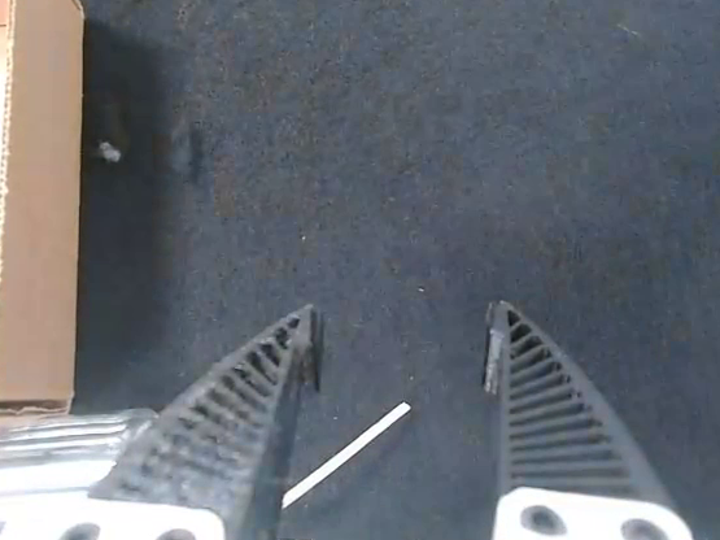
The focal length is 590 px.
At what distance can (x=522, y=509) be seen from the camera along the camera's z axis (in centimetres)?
7.8

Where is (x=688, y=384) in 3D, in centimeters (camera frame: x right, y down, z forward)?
(11.1, 3.9, 19.9)

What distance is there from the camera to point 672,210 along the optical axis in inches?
8.39

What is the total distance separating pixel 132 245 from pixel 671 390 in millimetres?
191

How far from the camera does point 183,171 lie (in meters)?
0.215

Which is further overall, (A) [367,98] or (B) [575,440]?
(A) [367,98]

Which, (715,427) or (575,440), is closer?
(575,440)

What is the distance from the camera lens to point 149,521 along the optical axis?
78 mm

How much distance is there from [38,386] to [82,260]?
0.053 m

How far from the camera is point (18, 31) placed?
173 millimetres

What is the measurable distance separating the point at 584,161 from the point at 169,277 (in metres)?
0.156

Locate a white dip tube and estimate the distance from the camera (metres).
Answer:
[348,454], 0.193 metres

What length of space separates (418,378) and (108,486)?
12.7 cm

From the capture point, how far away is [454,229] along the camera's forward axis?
0.211 m

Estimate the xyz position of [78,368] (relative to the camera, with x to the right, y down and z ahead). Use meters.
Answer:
(-0.093, 0.032, 0.199)

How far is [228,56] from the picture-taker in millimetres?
227

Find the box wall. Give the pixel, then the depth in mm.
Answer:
[36,207], 176 mm

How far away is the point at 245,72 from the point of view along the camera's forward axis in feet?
0.740
